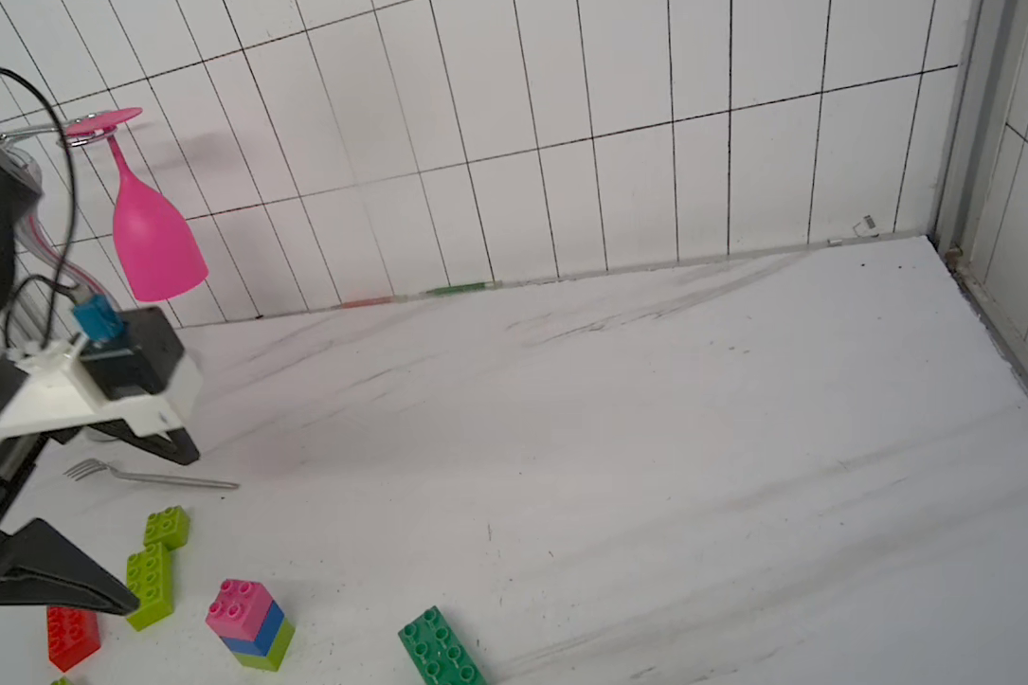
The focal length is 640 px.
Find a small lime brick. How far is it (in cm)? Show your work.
Location: (148, 567)
Endpoints: (150, 549), (150, 624)
Span in the image = 624 - 549 = 75 px
Actual span ~ 6.0 cm
Depth = focal length * actual span / span in the image = 640 * 6.0 / 75 = 51.2 cm
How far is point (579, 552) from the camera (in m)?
0.464
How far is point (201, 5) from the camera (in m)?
0.648
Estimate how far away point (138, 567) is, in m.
0.546
